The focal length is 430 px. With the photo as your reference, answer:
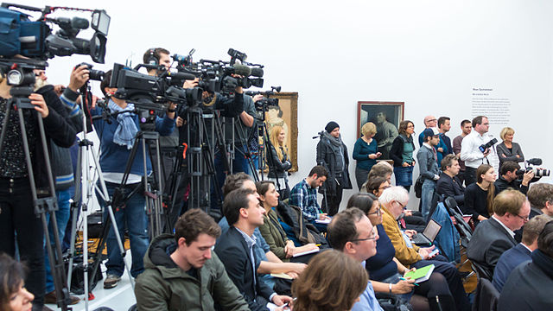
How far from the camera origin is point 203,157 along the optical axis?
338 centimetres

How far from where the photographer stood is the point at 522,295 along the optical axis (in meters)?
2.12

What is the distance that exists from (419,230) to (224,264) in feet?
9.99

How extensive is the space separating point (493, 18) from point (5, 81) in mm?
8399

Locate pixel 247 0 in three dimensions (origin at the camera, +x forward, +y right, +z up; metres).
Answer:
(6.71, -0.45, 2.43)

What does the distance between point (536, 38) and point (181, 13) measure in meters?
6.79

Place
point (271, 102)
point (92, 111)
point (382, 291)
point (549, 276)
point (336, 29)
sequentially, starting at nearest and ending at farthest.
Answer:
point (549, 276) < point (382, 291) < point (92, 111) < point (271, 102) < point (336, 29)

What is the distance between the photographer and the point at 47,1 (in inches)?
210

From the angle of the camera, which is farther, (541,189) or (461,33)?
(461,33)

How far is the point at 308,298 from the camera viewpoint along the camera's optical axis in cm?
145

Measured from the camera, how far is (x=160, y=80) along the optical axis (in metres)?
2.82

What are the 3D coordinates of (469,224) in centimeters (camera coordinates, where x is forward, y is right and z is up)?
(473, 214, -76)

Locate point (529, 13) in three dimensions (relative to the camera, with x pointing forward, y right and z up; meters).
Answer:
(8.31, 4.91, 2.76)

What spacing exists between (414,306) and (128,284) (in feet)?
7.18

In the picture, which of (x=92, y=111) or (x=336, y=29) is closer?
(x=92, y=111)

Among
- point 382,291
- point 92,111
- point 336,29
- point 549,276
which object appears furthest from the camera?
point 336,29

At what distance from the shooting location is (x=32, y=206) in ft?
7.15

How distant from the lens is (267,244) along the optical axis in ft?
10.0

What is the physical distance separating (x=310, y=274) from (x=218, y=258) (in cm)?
91

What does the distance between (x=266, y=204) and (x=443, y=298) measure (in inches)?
56.7

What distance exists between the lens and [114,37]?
5.83 meters

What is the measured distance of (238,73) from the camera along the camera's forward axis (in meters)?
3.49

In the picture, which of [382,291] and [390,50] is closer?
[382,291]
